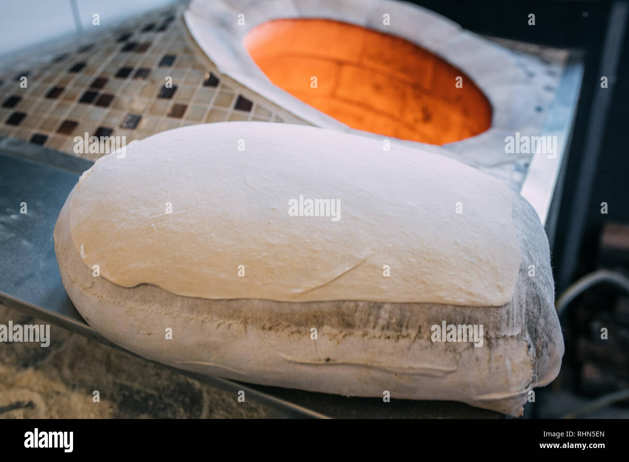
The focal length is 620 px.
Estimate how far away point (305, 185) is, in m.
0.61
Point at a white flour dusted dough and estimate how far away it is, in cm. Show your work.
Position in the image: (289, 244)
Endpoints: (71, 200), (515, 235)
Apparent size = sqrt((515 - 71)^2 + (235 - 200)^2) = 445 px
Actual size ≈ 43.0 cm
Depth = focal length * actual size / apparent size = 620 * 43.0 / 445 = 59.9 cm
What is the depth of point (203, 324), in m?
0.58
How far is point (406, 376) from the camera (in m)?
0.57
